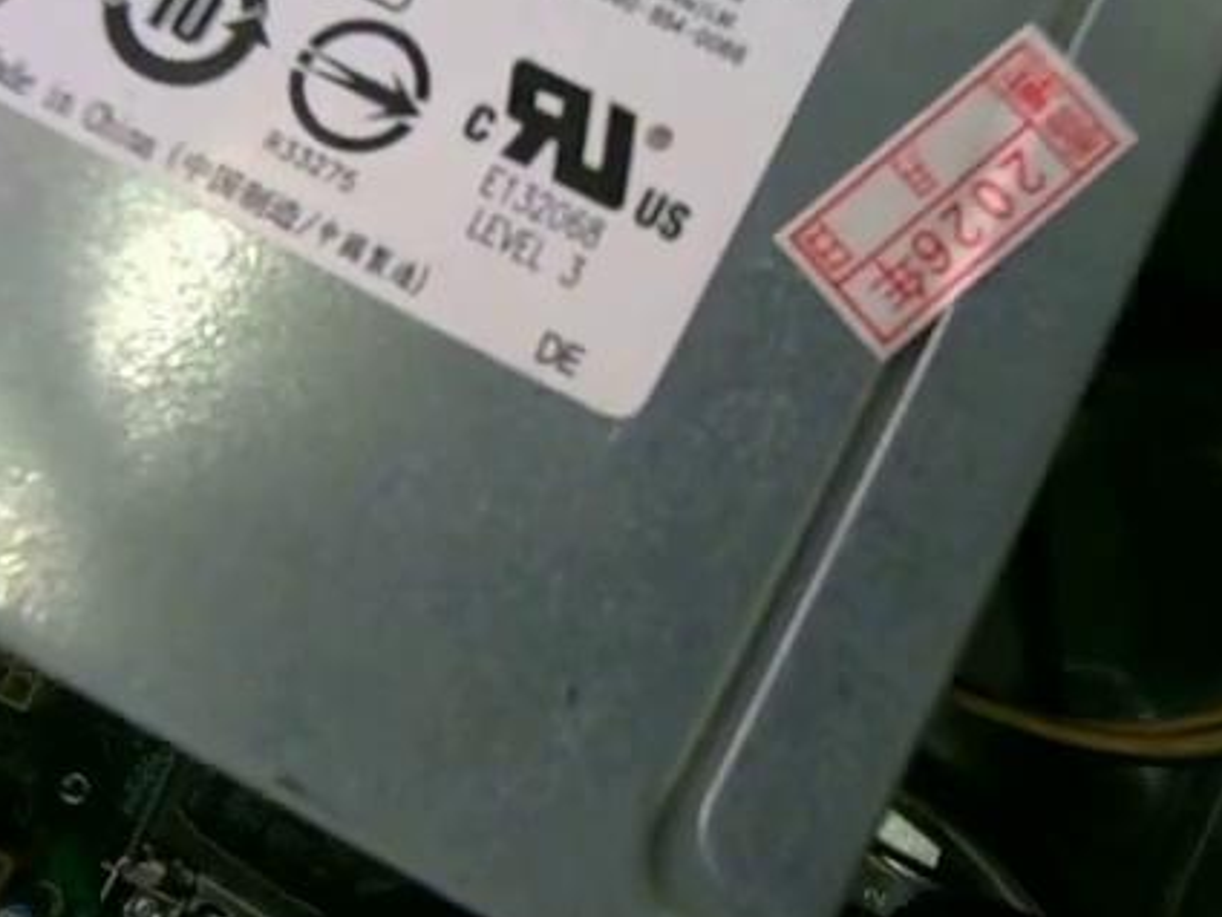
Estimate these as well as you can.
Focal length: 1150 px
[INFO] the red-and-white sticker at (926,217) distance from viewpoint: 48 mm
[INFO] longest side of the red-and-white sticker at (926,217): 15 mm
